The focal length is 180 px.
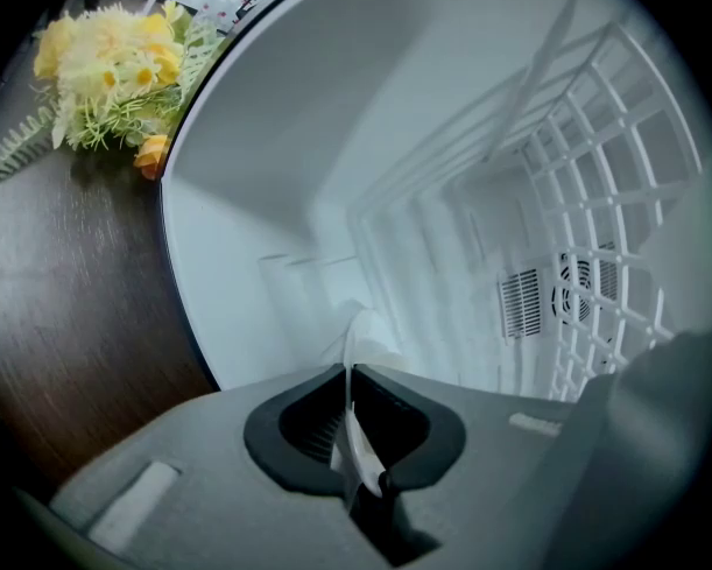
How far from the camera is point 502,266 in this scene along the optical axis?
0.572 ft

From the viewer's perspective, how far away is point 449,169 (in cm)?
15.8

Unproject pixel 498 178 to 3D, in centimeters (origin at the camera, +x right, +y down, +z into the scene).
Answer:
(16.3, -12.0, 14.9)

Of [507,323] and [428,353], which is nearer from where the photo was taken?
[507,323]

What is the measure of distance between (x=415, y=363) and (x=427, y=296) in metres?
0.107

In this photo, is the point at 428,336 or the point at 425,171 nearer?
the point at 425,171

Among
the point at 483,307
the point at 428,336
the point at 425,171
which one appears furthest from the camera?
the point at 428,336

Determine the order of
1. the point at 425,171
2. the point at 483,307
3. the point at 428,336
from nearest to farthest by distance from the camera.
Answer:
the point at 425,171, the point at 483,307, the point at 428,336

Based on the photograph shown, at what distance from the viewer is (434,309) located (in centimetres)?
22.0

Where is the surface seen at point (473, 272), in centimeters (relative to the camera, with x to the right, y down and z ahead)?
(14.3, -1.5, 19.0)

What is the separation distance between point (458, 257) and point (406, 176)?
11.2 cm

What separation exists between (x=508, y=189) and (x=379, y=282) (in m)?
0.198

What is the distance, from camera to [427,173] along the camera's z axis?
16.5 centimetres

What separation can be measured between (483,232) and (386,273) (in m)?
0.130

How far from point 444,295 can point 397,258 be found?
0.252 feet

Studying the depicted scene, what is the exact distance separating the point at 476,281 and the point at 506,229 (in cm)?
7.2

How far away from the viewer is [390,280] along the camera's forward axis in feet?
0.764

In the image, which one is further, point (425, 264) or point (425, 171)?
point (425, 264)

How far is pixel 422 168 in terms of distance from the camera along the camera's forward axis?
160mm

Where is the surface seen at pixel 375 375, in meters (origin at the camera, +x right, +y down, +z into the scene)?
(0.011, 0.048, 0.088)

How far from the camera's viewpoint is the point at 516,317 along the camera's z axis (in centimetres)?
17.9

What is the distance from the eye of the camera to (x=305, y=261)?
12.7 centimetres

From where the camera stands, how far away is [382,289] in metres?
0.238
